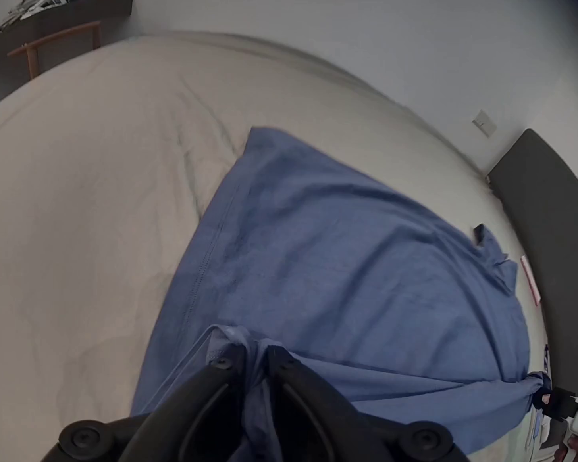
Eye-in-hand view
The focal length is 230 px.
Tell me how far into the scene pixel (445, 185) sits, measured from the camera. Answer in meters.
Roughly 0.490 m from the viewpoint.
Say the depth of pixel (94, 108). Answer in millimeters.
It's roughly 222 mm from the lens.
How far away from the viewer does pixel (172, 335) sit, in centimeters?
The depth is 11.9 cm.
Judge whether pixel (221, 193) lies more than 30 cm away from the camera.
No.
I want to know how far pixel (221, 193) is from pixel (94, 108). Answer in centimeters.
Approximately 27.5 cm.
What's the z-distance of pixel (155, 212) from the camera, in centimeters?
Estimated at 16.7 cm.
